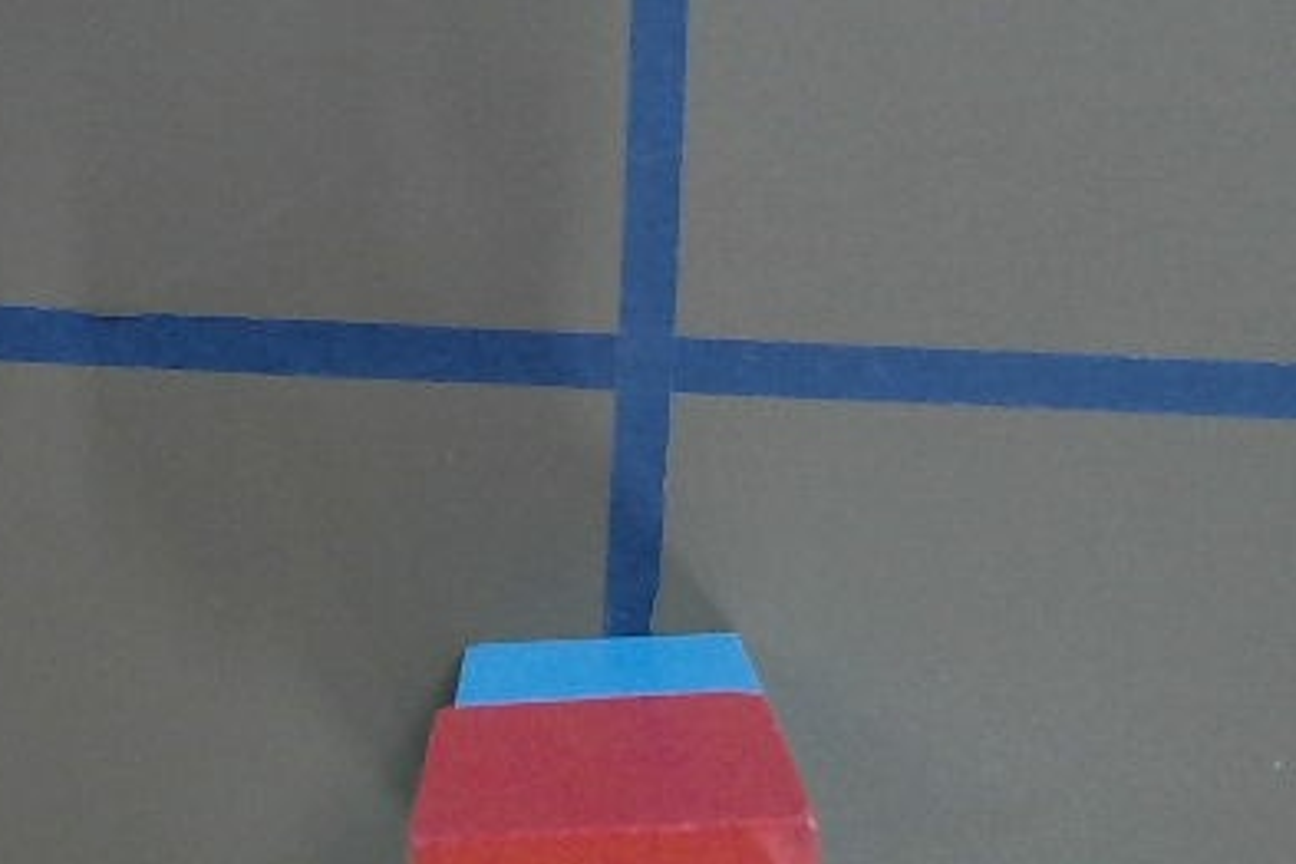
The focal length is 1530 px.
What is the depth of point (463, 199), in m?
0.27
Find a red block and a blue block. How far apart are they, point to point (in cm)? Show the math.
Red block: pixel (657, 789), depth ≈ 20.1 cm
Blue block: pixel (657, 664), depth ≈ 26.2 cm
Offset in the image plane ≈ 0.8 cm
Depth offset = 26.2 - 20.1 = 6.1 cm
Distance = √(offset in the image plane² + depth offset²) = √(0.8² + 6.1²) = 6.2 cm
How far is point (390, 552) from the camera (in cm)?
27.8
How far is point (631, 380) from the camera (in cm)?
27.3
